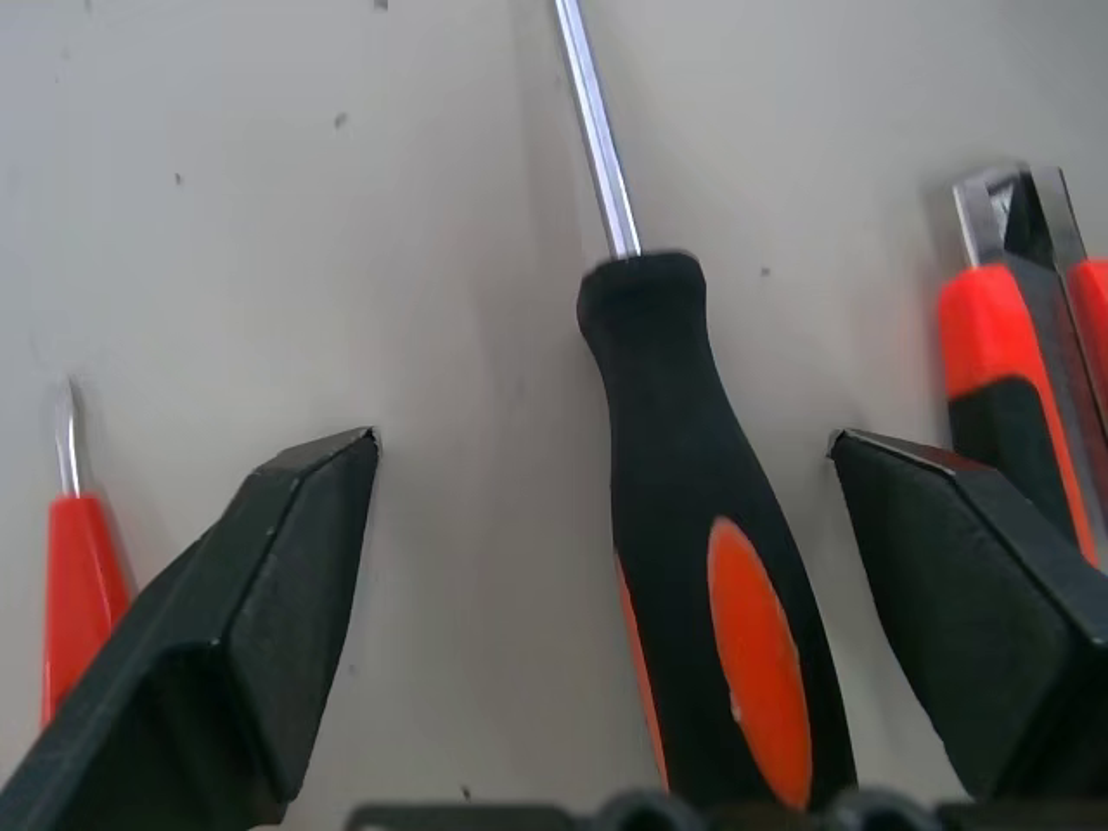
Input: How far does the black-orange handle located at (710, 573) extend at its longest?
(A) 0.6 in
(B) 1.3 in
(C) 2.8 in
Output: (C) 2.8 in
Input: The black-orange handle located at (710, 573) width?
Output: 0.8 in
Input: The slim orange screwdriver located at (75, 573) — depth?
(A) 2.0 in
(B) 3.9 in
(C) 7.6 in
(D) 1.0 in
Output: (B) 3.9 in
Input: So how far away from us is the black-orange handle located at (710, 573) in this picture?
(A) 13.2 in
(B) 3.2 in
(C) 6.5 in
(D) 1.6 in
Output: (B) 3.2 in
